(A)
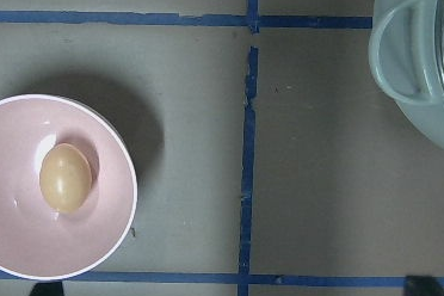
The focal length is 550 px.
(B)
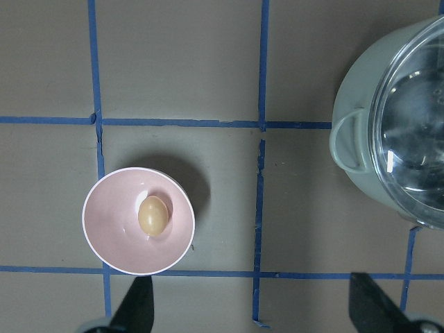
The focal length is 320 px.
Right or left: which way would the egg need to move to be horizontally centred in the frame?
right
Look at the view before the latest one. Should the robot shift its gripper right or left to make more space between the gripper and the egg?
right
